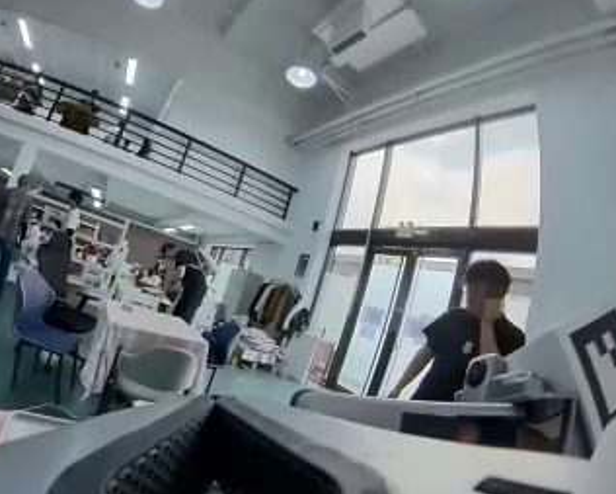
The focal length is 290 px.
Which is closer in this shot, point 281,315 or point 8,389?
point 8,389

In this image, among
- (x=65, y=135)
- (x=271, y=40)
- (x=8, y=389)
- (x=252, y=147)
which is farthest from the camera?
(x=252, y=147)

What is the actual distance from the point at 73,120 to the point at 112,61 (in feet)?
7.214

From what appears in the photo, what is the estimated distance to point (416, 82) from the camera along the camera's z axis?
177.48 inches

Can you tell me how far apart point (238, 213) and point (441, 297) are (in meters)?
3.679

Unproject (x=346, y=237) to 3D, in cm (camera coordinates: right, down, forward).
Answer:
(67.6, -17.2, 543.9)

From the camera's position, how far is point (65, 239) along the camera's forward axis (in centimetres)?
203.2

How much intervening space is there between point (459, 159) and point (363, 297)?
252.8 cm

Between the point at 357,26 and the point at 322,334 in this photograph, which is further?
the point at 322,334

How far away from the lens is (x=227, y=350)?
253.3cm

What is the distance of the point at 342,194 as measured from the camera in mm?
5789

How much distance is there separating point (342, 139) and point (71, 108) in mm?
5169

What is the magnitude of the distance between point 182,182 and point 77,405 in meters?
4.070

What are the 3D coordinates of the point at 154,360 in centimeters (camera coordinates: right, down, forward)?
(-74.0, 58.3, 127.8)

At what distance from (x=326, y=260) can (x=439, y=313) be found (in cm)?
225.2

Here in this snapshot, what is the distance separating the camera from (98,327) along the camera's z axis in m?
1.558

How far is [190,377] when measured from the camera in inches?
55.32

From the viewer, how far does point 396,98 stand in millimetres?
4682

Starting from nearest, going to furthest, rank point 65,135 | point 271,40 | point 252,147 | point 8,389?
1. point 8,389
2. point 65,135
3. point 271,40
4. point 252,147

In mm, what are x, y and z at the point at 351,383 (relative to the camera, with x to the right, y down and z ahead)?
(753, 2079, 4473)

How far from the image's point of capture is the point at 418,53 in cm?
444.2

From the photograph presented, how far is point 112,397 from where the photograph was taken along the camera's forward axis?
1322 mm

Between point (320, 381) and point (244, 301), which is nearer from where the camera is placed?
point (320, 381)
